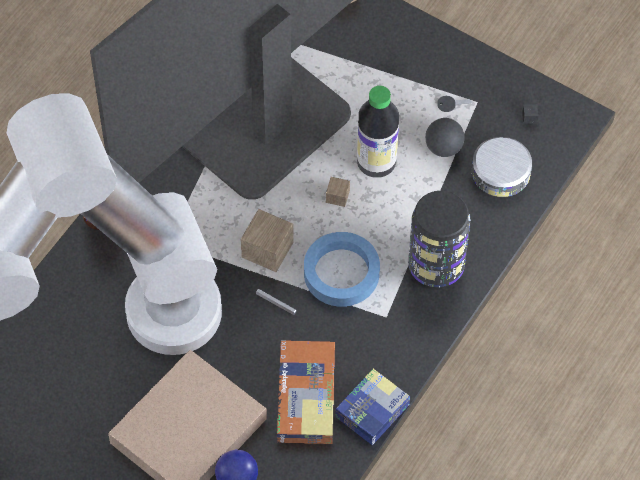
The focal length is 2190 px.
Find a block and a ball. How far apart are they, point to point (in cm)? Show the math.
Block: at (267, 240), depth ~ 303.4 cm
Ball: at (444, 137), depth ~ 312.1 cm
Offset in the image plane ~ 29.1 cm
Depth offset = 312.1 - 303.4 = 8.7 cm
Total distance = sqrt(offset in the image plane**2 + depth offset**2) = sqrt(29.1**2 + 8.7**2) = 30.4 cm
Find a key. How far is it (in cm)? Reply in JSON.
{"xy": [450, 103], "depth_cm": 320.9}
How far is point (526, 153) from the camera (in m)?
3.130
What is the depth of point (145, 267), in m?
2.831
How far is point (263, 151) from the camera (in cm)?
315.9
